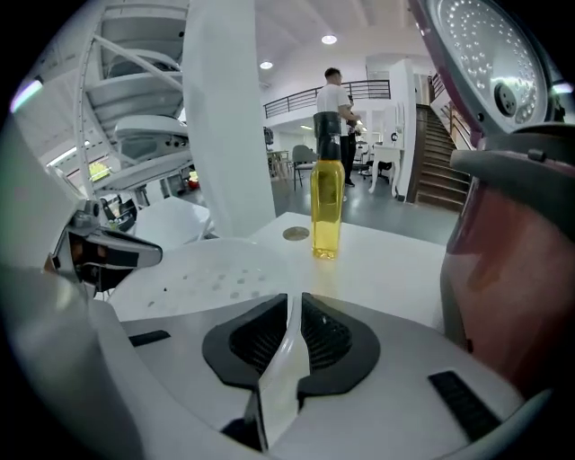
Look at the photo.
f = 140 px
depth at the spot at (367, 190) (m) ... 2.21
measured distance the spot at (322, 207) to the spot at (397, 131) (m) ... 2.48
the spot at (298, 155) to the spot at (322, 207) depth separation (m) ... 1.86
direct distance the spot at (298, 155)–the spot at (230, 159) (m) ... 1.88
